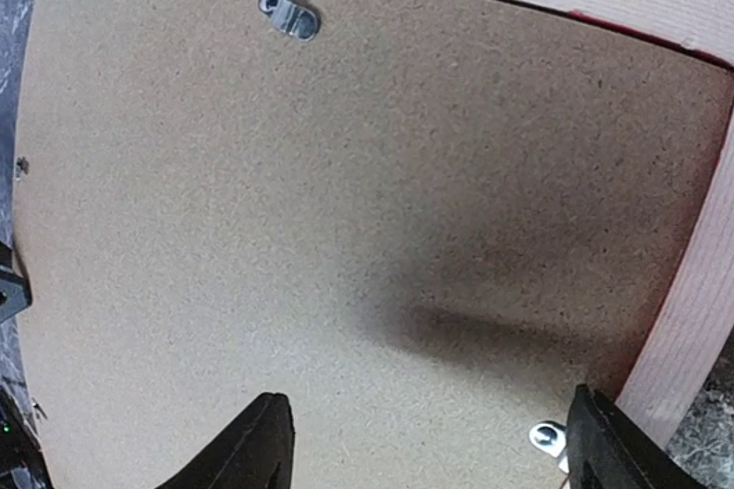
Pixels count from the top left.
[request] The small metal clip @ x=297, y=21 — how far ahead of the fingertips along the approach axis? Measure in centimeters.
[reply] 7.0
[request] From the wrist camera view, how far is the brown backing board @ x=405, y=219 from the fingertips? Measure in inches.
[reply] 1.9
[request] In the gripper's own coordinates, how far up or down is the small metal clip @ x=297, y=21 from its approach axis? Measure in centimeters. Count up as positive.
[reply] 7.3
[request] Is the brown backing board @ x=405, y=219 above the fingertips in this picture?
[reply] yes
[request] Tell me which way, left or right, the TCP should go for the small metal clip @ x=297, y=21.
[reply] left
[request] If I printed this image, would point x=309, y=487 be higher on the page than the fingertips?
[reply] no
